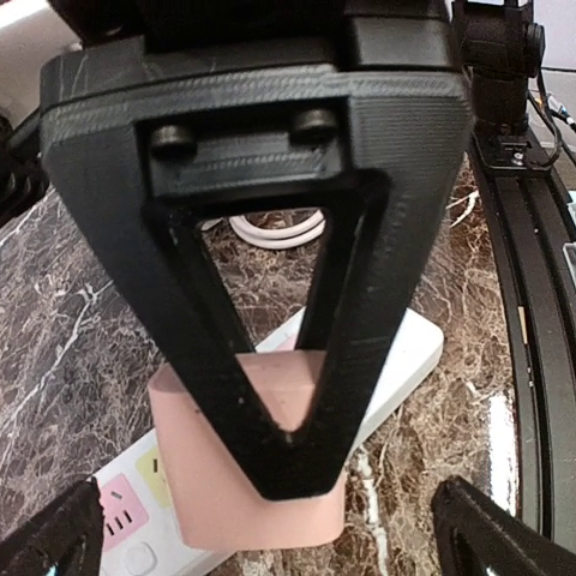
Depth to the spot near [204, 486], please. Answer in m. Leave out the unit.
0.081

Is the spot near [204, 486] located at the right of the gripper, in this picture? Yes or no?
No

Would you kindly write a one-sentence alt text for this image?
A black robotic gripper is positioned in front of a pink object and a white power strip on a brown marbled surface.

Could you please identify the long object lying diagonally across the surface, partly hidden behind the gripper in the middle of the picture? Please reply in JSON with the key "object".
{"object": "power strip"}

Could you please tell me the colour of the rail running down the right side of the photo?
The rail on the right side is black.

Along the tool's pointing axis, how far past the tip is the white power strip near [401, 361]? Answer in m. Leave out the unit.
0.110

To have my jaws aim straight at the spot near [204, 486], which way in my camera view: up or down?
up

